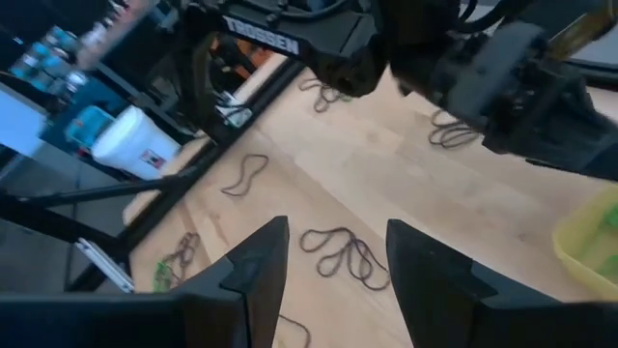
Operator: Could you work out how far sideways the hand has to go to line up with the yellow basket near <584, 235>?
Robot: right 242 millimeters
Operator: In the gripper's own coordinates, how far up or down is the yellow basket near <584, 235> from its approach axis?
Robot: down 96 millimeters
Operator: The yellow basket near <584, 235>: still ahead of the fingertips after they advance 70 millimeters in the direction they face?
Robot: yes
